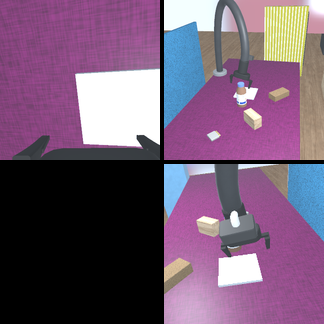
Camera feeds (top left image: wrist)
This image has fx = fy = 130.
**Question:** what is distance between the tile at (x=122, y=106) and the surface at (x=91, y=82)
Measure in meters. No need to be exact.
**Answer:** About 0.05m apart.

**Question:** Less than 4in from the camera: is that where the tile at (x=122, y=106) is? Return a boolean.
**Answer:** false

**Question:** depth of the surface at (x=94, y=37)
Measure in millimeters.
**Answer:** 149mm from the camera.

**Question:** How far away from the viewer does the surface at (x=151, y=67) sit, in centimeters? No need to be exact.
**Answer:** About 14cm.

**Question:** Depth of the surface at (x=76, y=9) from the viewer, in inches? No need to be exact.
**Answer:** 6in.

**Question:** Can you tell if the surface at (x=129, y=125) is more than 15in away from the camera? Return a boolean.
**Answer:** false

